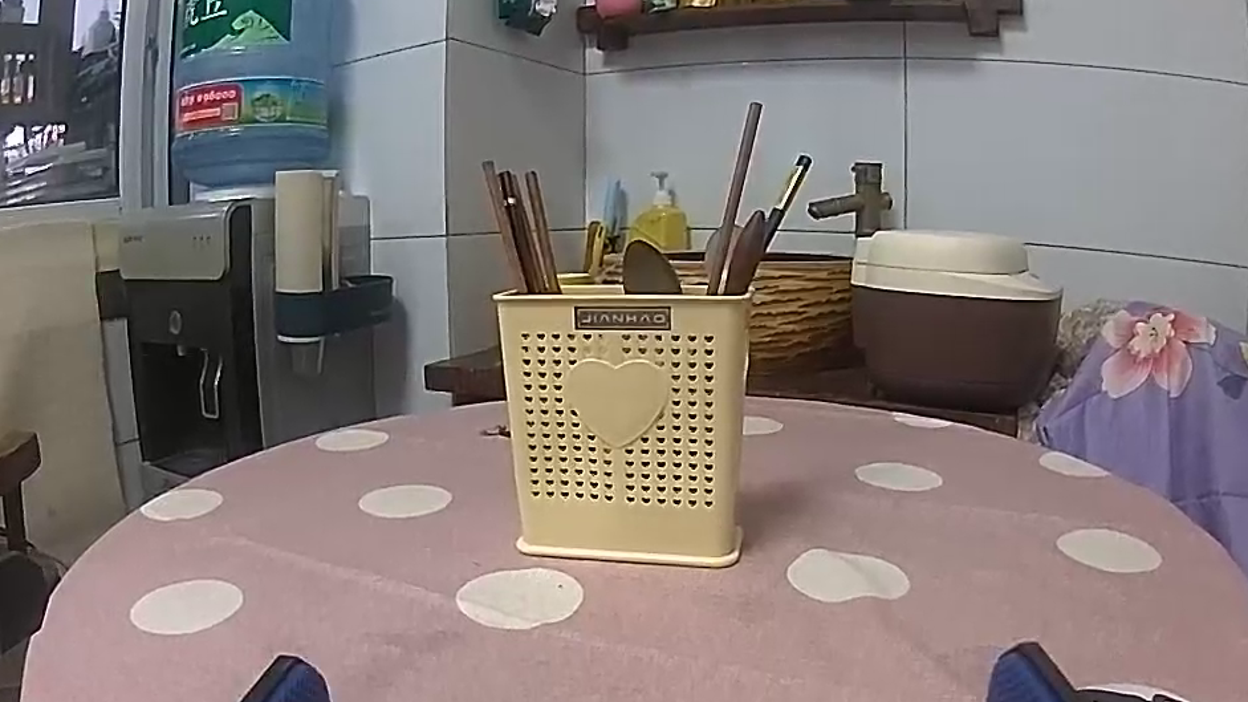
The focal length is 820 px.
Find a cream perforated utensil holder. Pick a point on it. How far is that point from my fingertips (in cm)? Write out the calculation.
Where the fingertips would meet: at (667, 649), depth ≈ 12.9 cm
Cream perforated utensil holder: at (625, 390), depth ≈ 44.3 cm
Ahead = object depth - fingertip depth = 44.3 - 12.9 = 31.4 cm
Right of the fingertips ≈ -2.1 cm
Down from the fingertips ≈ -5.5 cm
Total distance = √(ahead² + right² + down²) = √(31.4² + (-2.1)² + (-5.5)²) = 31.9 cm
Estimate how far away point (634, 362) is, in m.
0.438
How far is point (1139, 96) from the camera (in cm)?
104.3
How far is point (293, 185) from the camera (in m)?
0.965
